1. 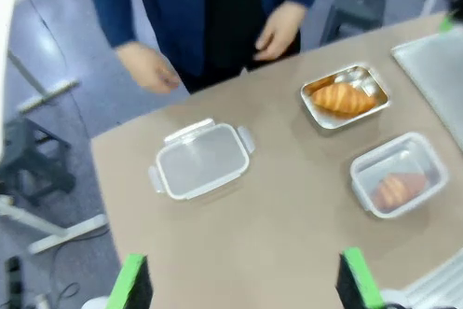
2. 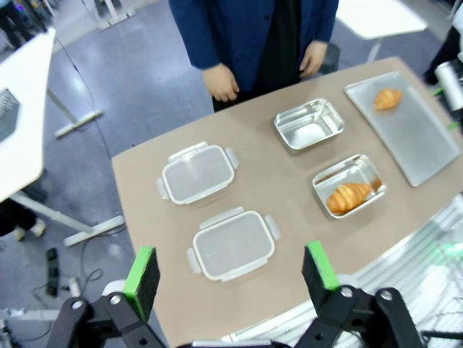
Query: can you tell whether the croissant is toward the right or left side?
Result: Right
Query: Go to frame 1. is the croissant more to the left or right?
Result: Right
